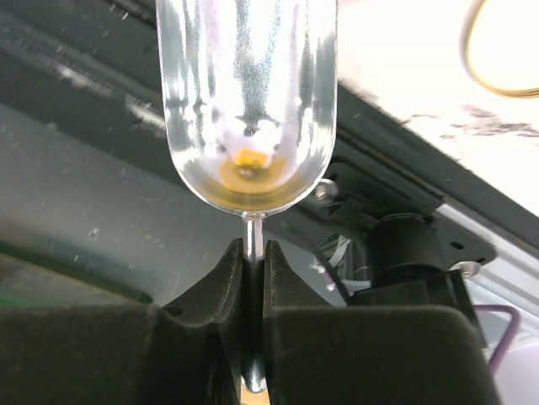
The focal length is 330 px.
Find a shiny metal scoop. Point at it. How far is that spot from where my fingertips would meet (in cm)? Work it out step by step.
Where the fingertips would meet: pixel (258, 248), depth ~ 14.9 cm
Shiny metal scoop: pixel (249, 72), depth ~ 10.6 cm
Forward = object depth - fingertip depth = 10.6 - 14.9 = -4.3 cm
Right of the fingertips ~ -0.1 cm
Down from the fingertips ~ -6.2 cm
Total distance = sqrt(forward**2 + right**2 + down**2) = sqrt((-4.3)**2 + (-0.1)**2 + (-6.2)**2) = 7.5 cm
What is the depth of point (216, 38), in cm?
10.2
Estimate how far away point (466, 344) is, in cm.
3.1
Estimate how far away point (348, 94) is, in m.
0.23
